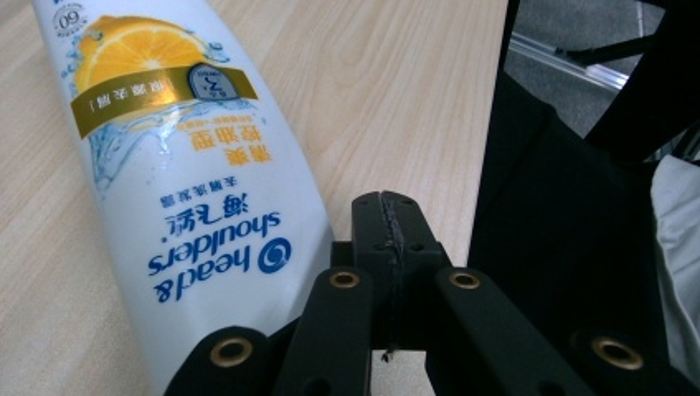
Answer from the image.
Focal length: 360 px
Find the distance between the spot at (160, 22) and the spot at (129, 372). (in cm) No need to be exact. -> 11cm.
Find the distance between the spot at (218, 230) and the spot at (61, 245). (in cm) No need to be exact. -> 6cm.
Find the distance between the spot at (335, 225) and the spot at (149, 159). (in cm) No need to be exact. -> 7cm.
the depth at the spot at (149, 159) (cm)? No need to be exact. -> 9cm.
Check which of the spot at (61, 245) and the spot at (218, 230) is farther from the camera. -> The spot at (61, 245).
